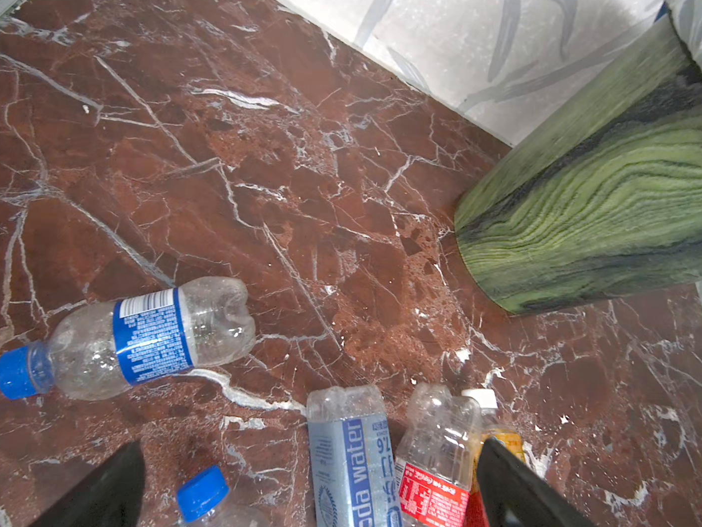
Question: Suppose a fan blew on the blue-capped bottle at (120, 344) from the side that faces the centre of the picture. Which way would it get pushed, right or left?
a. right
b. left
Answer: b. left

Question: If every pixel's x were replaced by width minus x, which side would the blue-capped bottle at (120, 344) land on, right or left?
a. left
b. right
Answer: b. right

